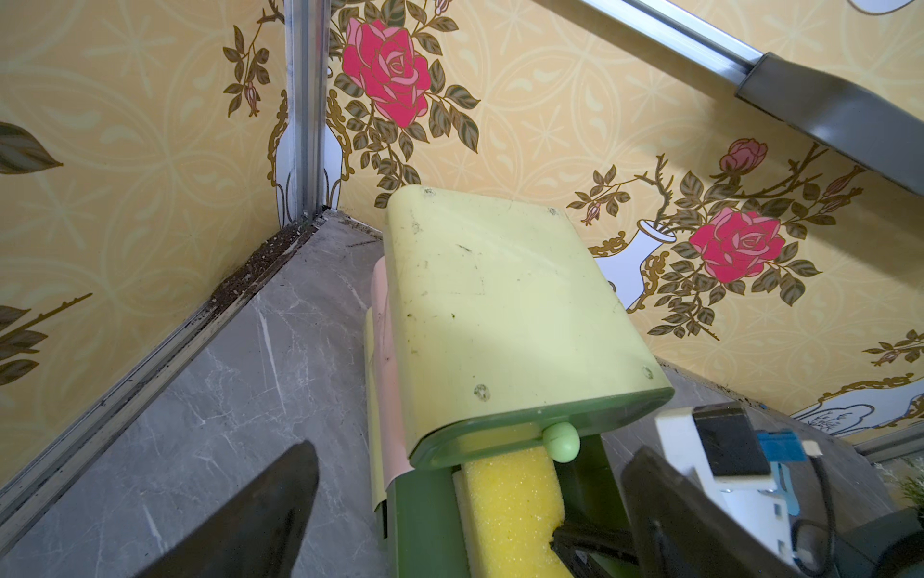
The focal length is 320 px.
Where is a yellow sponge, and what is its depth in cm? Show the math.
Pixel: (509, 501)
Endpoints: (464, 528), (564, 510)
Size in pixels = √((564 - 464)² + (528 - 510)²) = 102 px
True size ≈ 7.7 cm
Distance = focal length · true size / size in pixels = 320 · 7.7 / 102 = 24.2 cm
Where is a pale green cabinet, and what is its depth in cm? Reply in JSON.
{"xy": [500, 311], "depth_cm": 22.0}
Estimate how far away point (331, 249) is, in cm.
51.2
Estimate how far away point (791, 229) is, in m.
0.448
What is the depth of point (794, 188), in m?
0.418
